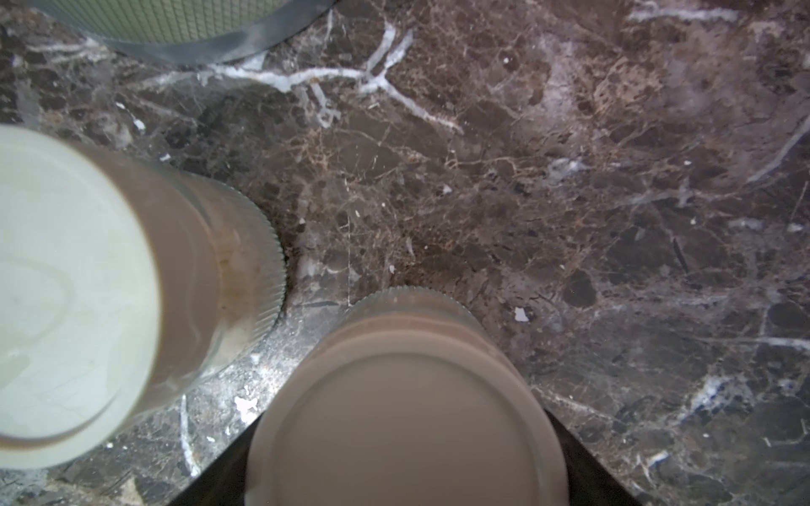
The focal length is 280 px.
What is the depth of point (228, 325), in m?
0.096
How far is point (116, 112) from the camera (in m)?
0.141
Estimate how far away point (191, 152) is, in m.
0.141
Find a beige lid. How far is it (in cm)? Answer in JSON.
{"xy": [403, 418], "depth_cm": 6.4}
